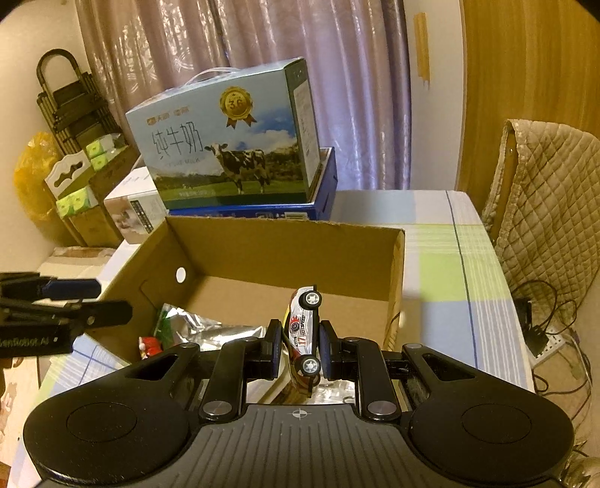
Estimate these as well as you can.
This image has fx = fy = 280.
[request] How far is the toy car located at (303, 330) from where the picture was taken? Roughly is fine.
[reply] ~5 inches
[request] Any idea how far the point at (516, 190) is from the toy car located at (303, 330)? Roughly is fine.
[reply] ~21 inches
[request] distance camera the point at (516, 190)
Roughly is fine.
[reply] ~16 inches
